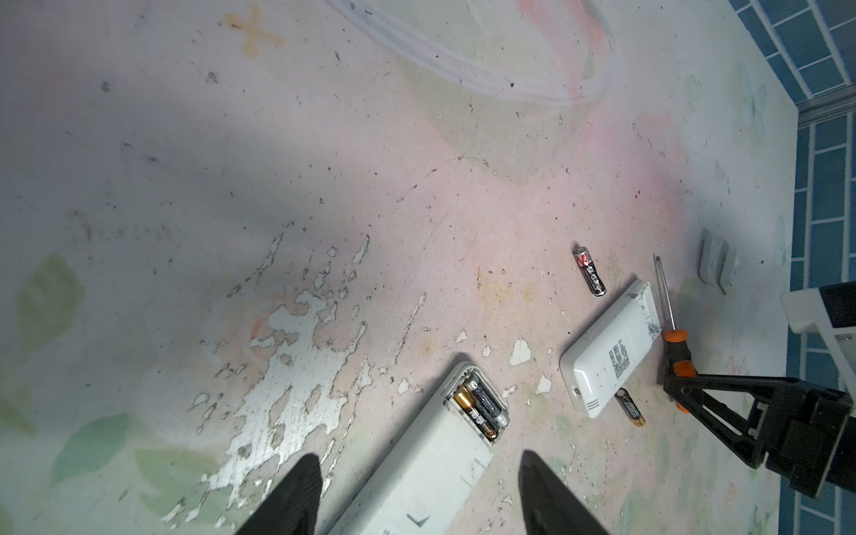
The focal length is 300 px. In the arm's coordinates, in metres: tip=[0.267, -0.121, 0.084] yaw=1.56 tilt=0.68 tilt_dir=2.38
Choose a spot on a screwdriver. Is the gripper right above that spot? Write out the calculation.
Screwdriver: at (679, 357)
Spot straight below the gripper: (344, 396)
Gap right in the image: about 0.332 m
Gap up in the image: about -0.009 m (measured parallel to the ground, though from here the point appears above the landing spot)
Image right, in the arm's axes = (cos(yaw), sin(yaw)) = (cos(1.56), sin(1.56)) = (0.011, 1.000)
Image up, in the arm's axes = (-sin(yaw), cos(yaw)) = (-1.000, 0.011)
Move = gap right * image right + gap up * image up = 0.332 * (0.011, 1.000) + (-0.009) * (-1.000, 0.011) = (0.013, 0.332) m
New position = tip + move = (0.267, -0.121) + (0.013, 0.332) = (0.280, 0.211) m
Length of the move = sqrt(0.013^2 + 0.332^2) = 0.332 m
Lined up (within 0.02 m)? 0.332 >= 0.02, so no
